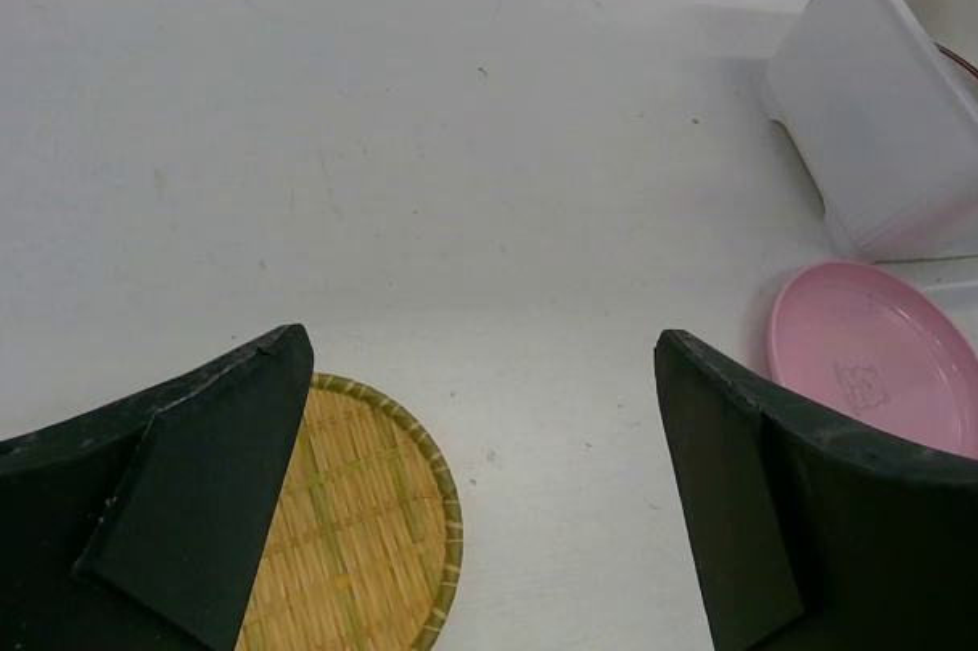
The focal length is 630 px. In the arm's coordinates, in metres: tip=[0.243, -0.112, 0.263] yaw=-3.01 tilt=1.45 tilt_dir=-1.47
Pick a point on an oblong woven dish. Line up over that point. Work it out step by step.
Oblong woven dish: pixel (359, 569)
Going straight down, the gripper lands at: (367, 522)
Offset right in the image ≈ -0.002 m
Offset up in the image ≈ -0.023 m
Image right, in the arm's axes = (cos(yaw), sin(yaw)) = (cos(-3.01), sin(-3.01)) = (-0.991, -0.131)
Image up, in the arm's axes = (-sin(yaw), cos(yaw)) = (0.131, -0.991)
Move = offset right × image right + offset up × image up = -0.002 × (-0.991, -0.131) + (-0.023) × (0.131, -0.991) = (-0.001, 0.023) m
New position = tip + move = (0.243, -0.112) + (-0.001, 0.023) = (0.242, -0.089) m
Length of the move = √((-0.001)² + 0.023²) = 0.023 m
Lined up already (within 0.02 m)? 0.023 ≥ 0.02, so no
